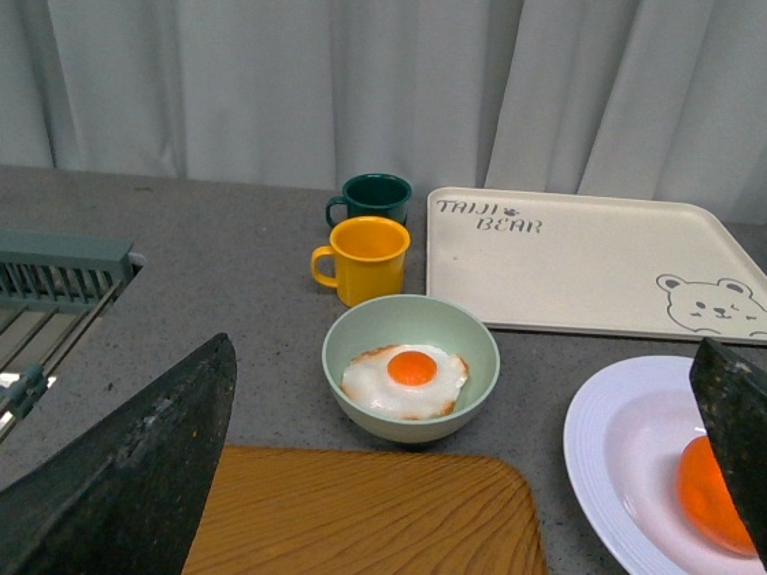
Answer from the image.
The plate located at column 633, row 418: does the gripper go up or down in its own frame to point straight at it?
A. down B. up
A
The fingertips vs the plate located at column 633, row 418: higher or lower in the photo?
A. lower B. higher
B
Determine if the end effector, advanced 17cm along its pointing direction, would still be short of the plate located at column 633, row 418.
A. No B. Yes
B
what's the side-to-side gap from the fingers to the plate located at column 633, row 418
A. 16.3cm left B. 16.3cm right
B
